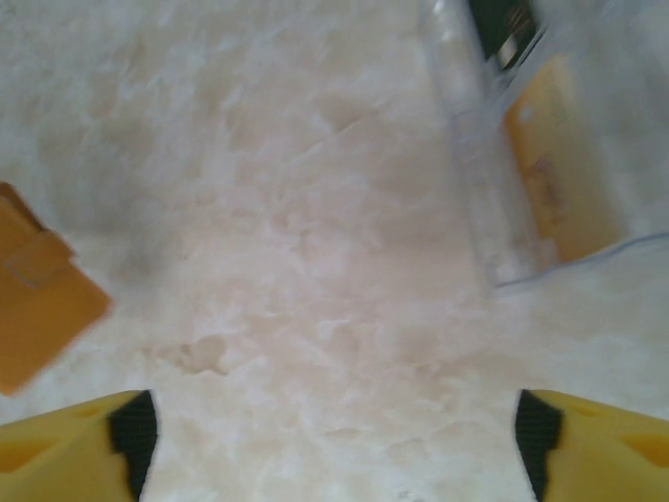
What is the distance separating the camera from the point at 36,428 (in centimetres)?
7.2

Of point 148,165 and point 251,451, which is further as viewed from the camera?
point 148,165

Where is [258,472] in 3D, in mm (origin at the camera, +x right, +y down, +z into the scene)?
(-48, 136, 256)

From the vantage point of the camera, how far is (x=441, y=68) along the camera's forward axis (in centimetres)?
27.2

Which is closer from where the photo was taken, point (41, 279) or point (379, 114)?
point (41, 279)

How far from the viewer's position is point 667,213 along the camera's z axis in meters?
0.144

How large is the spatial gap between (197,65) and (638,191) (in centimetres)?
34.5

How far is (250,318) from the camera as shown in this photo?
283mm

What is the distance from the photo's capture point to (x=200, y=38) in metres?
0.366

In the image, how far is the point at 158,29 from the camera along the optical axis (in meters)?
0.390

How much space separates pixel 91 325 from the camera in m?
0.255

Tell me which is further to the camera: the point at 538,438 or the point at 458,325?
the point at 458,325

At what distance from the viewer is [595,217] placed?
159mm

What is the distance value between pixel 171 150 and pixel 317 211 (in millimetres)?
153

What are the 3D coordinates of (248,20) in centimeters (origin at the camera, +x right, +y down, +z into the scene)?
(-7.4, -20.1, 34.9)

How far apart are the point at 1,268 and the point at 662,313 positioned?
1.118 ft

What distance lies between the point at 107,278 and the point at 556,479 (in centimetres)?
35.0

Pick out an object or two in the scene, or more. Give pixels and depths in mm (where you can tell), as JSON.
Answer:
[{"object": "clear tray", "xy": [476, 199]}, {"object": "dark card", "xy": [507, 26], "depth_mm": 202}, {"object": "yellow-orange card", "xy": [559, 167], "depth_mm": 176}, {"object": "bare marbled table", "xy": [293, 261], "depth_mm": 281}]
